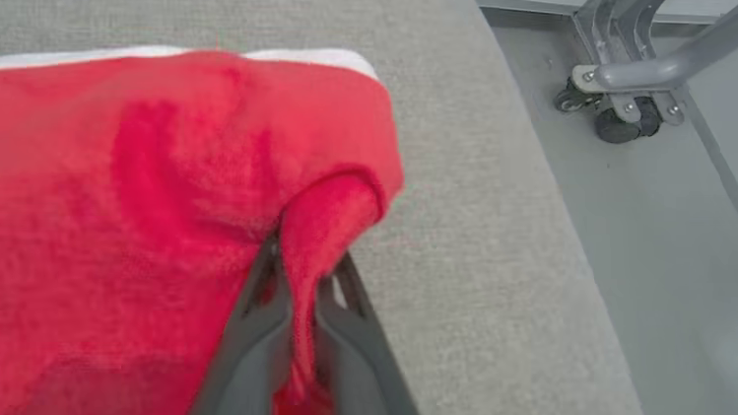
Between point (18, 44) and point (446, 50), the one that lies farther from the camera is point (446, 50).
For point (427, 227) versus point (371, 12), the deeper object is point (371, 12).
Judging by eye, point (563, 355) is 17.4 cm from the camera.
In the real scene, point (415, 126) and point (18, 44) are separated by 14.0 cm, point to point.
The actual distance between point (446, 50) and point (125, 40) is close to 13.2 cm.
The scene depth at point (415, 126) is 18.9 cm.
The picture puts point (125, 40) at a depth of 15.8 cm.
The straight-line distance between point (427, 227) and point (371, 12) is 9.8 cm.
